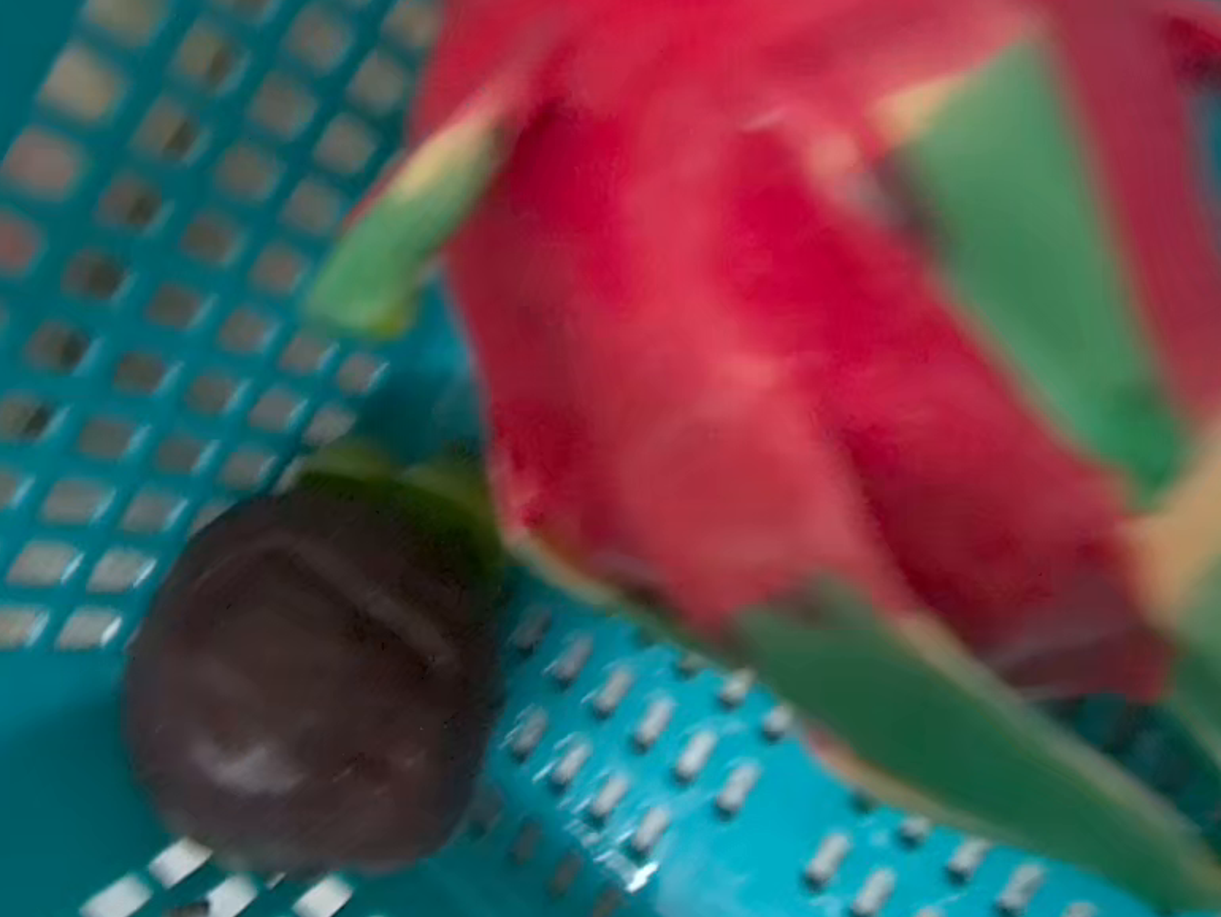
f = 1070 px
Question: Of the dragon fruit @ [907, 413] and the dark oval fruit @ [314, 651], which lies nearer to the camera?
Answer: The dragon fruit

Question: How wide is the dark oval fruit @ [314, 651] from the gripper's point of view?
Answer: 5.5 cm

